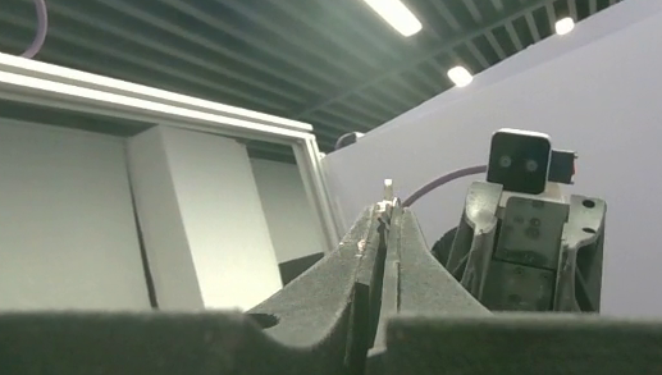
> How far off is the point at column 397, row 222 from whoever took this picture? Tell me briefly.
The camera is 0.13m from the point at column 397, row 222.
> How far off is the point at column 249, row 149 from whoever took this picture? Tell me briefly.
The camera is 4.27m from the point at column 249, row 149.
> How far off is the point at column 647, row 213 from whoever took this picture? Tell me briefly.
The camera is 0.72m from the point at column 647, row 213.
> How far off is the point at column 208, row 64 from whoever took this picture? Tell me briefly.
The camera is 3.24m from the point at column 208, row 64.
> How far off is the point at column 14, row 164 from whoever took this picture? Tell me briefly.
The camera is 3.02m from the point at column 14, row 164.
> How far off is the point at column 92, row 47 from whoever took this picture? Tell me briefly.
The camera is 2.85m from the point at column 92, row 47.
